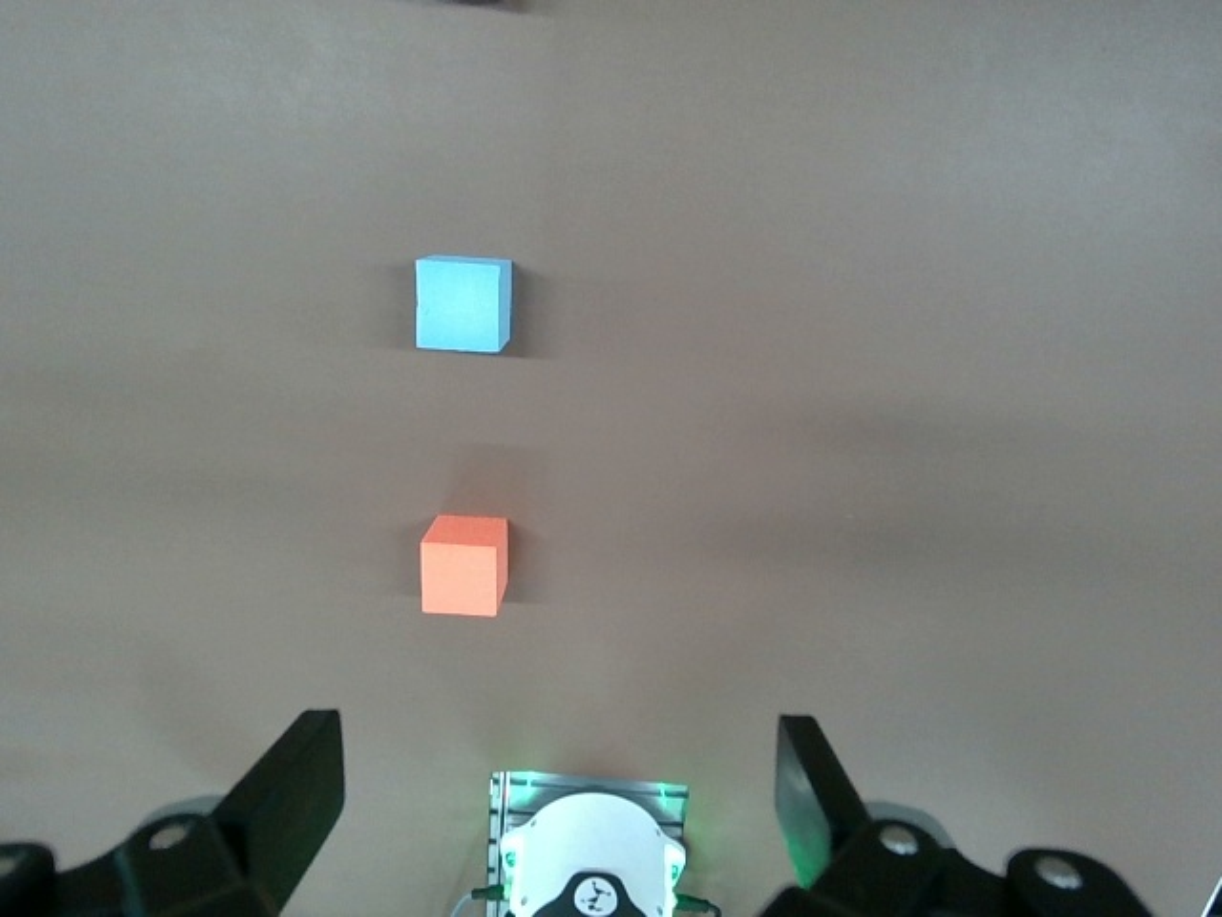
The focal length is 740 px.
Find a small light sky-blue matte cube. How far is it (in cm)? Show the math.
Pixel: (464, 295)
Edges: (463, 256), (463, 350)
Apparent size = 350 − 256 = 94 px
Real size ≈ 6.5 cm
Depth = focal length × real size / apparent size = 740 × 6.5 / 94 = 51.2 cm
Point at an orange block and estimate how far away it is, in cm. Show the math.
Pixel: (464, 549)
Edges: (463, 516), (463, 614)
Apparent size = 614 − 516 = 98 px
Real size ≈ 8.1 cm
Depth = focal length × real size / apparent size = 740 × 8.1 / 98 = 61.2 cm
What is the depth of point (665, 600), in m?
0.665
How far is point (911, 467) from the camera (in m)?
0.623
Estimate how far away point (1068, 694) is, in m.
0.698
